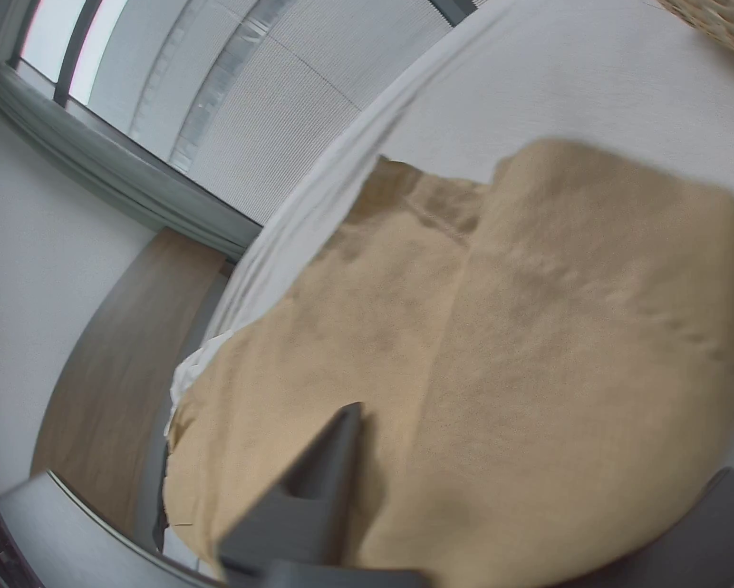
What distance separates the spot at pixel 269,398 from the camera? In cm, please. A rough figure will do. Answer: I'd estimate 17 centimeters.
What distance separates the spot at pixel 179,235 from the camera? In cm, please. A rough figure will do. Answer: I'd estimate 112 centimeters.
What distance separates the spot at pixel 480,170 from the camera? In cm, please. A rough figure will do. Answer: I'd estimate 11 centimeters.
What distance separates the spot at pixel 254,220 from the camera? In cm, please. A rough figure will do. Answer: I'd estimate 122 centimeters.
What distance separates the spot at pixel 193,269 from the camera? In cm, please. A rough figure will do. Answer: I'd estimate 109 centimeters.
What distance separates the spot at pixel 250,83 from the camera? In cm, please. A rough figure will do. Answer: I'd estimate 77 centimeters.
